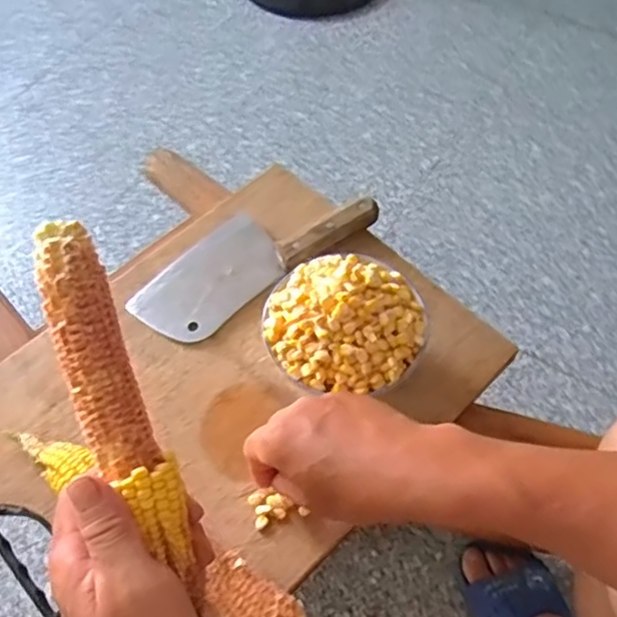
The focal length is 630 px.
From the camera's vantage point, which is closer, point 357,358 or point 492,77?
point 357,358

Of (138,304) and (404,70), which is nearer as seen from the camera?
(138,304)

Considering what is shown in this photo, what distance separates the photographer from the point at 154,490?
31.5 cm

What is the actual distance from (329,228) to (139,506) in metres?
0.307

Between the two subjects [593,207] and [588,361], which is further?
[593,207]

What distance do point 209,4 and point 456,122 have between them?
0.595 meters

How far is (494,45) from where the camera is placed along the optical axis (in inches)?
47.66

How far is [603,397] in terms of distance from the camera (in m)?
0.880

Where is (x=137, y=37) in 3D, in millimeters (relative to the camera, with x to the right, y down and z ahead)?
(-346, -549, 1270)

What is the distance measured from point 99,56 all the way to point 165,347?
0.945 meters

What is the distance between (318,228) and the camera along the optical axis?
0.548 meters

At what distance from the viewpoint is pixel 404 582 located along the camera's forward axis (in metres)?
0.775

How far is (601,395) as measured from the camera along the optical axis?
2.891 ft

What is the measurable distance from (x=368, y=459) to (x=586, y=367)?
0.668 m

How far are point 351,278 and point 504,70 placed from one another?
905 millimetres

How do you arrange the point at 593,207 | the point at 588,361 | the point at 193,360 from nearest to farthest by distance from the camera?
the point at 193,360
the point at 588,361
the point at 593,207

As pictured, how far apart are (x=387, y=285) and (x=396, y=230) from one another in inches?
22.63

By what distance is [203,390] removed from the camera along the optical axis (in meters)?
0.506

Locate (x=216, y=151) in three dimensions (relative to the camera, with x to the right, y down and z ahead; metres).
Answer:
(-0.164, -0.281, 1.122)

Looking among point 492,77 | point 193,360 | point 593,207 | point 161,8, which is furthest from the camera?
point 161,8

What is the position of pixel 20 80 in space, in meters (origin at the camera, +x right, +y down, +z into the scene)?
(-0.560, -0.443, 1.218)

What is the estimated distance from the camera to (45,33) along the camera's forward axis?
128.2 centimetres

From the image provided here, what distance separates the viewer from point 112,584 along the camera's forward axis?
0.283m
